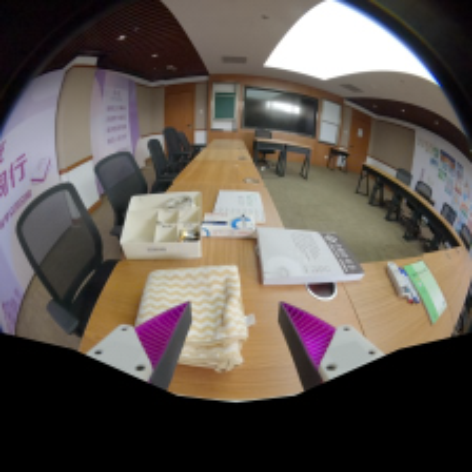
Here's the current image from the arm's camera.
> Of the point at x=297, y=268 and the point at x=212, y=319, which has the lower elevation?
point at x=297, y=268
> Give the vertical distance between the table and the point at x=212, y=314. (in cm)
5.1
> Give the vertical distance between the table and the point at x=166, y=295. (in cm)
6.1
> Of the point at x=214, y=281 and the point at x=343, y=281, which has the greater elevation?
point at x=214, y=281
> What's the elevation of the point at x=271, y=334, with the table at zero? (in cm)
0.0
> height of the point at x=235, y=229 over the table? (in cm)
2.6
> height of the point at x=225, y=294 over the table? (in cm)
5.8
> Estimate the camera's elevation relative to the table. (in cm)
31.8
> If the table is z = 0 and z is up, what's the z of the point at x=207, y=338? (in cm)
4.3
